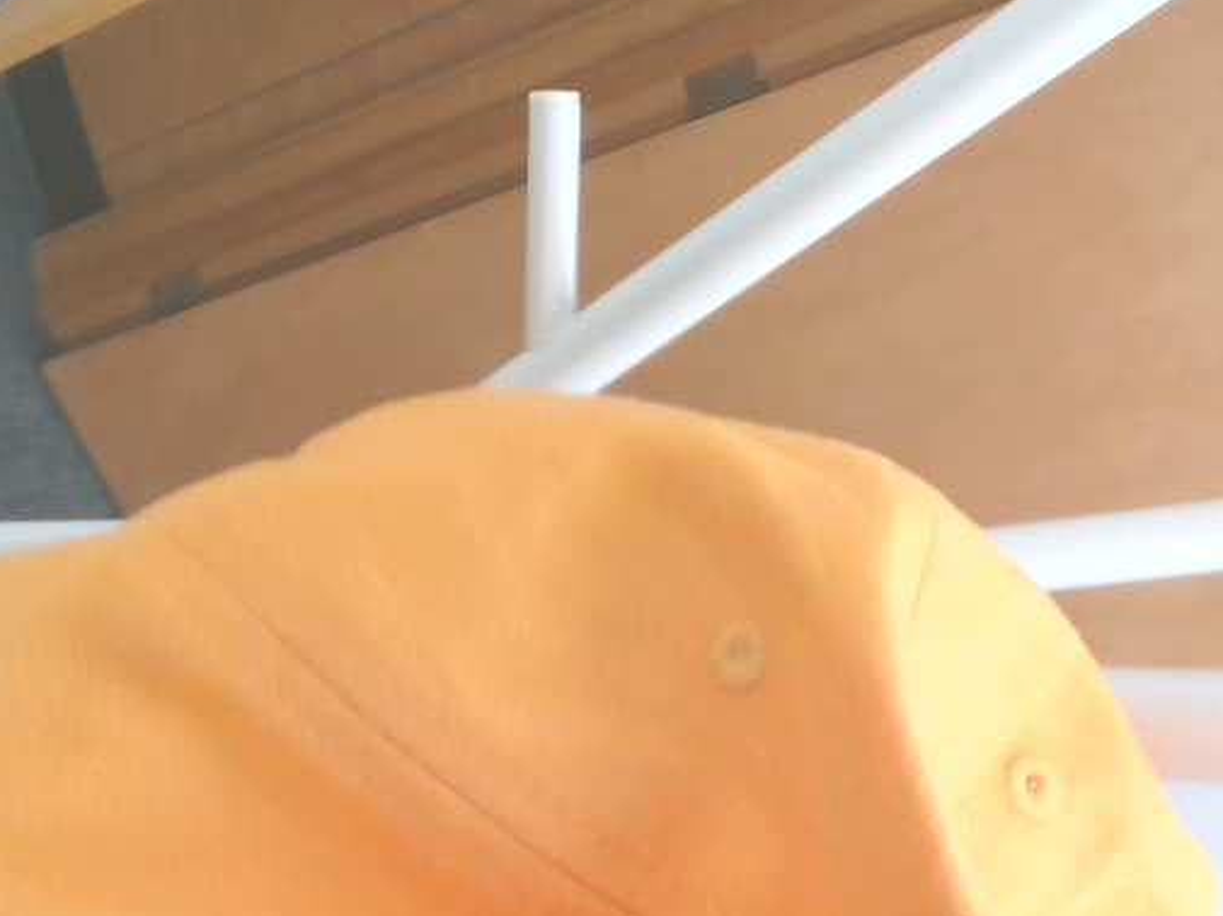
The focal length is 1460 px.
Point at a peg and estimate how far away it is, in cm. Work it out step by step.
Location: (555, 214)
Opposite edges: (550, 343), (555, 91)
Span in pixels = sqrt((555 - 550)^2 + (343 - 91)^2) = 252 px
True span ≈ 5.9 cm
Depth = focal length * true span / span in pixels = 1460 * 5.9 / 252 = 34.2 cm
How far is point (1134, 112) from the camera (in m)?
1.366
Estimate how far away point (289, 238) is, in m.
1.636
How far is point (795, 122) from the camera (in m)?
1.469
